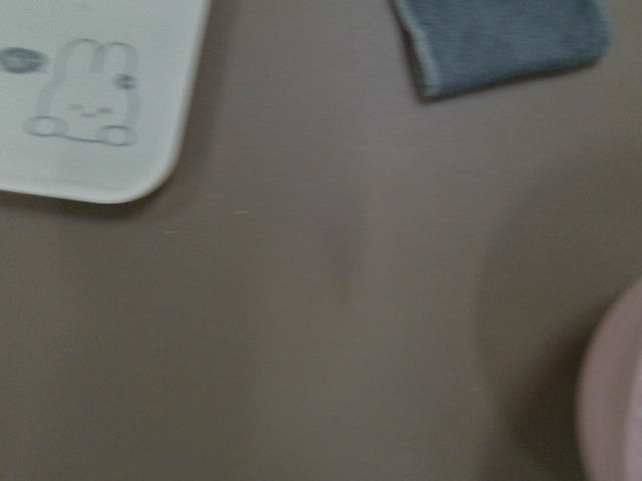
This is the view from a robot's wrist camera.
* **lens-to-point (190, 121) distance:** 27.6 cm.
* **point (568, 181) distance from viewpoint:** 28.9 cm.
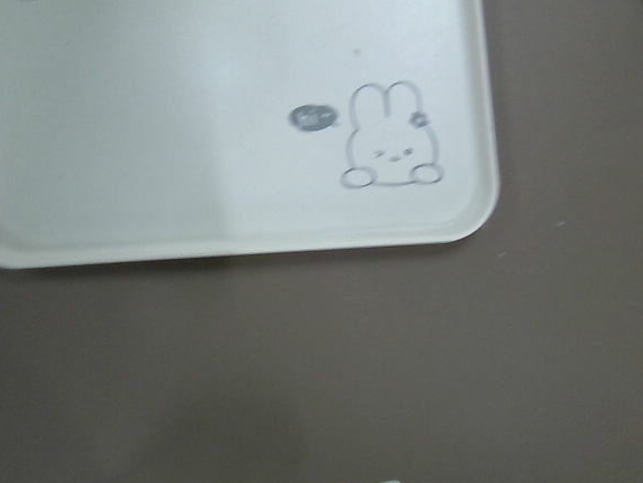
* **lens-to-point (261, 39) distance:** 30.8 cm.
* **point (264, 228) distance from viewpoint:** 30.3 cm.
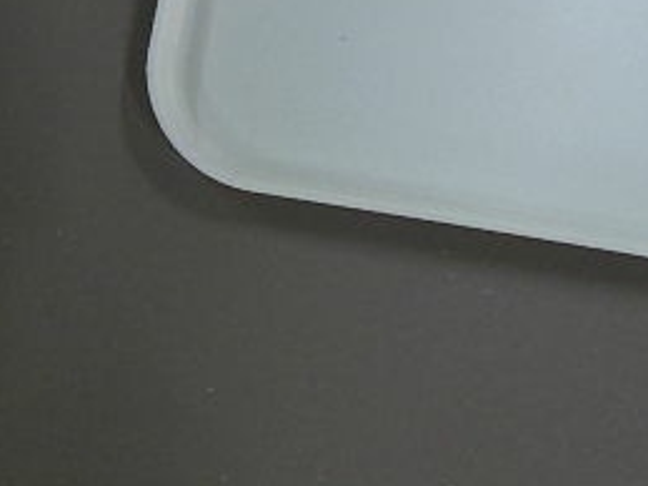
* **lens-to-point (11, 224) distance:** 32.5 cm.
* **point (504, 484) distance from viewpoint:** 33.9 cm.
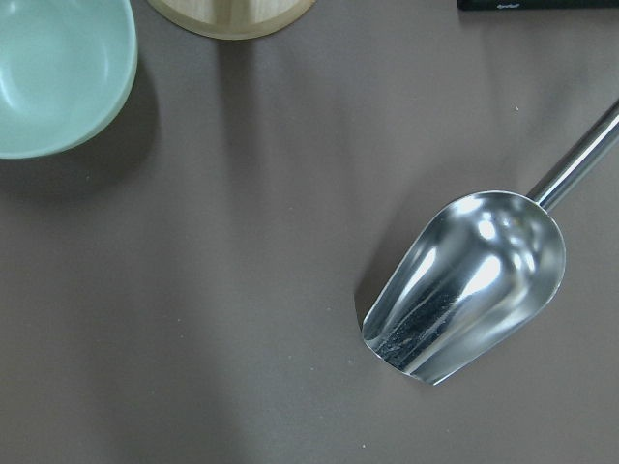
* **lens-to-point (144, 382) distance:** 31.4 cm.
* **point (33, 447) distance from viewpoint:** 30.8 cm.
